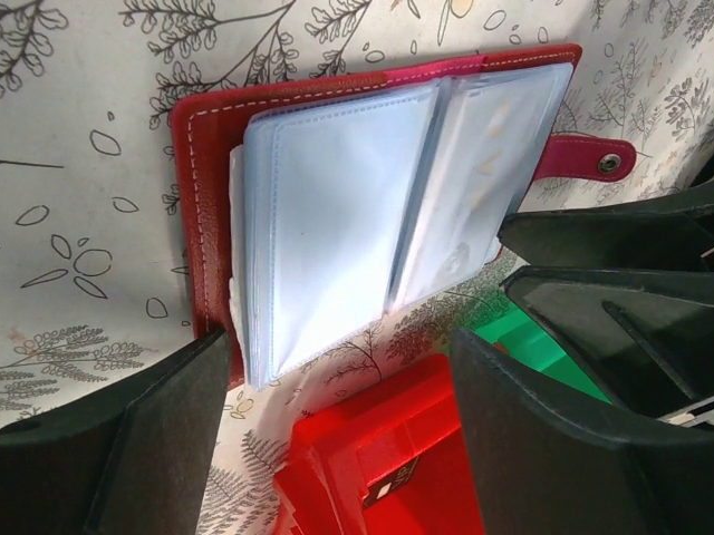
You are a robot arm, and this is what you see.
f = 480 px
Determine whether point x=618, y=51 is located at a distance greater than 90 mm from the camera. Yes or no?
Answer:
yes
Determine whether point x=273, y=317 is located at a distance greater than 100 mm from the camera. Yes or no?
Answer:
yes
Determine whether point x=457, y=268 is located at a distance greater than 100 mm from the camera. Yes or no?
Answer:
yes
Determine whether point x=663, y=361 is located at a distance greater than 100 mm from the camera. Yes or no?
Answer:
yes
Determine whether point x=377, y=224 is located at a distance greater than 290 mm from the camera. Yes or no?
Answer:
no
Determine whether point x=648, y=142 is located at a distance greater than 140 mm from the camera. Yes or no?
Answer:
yes
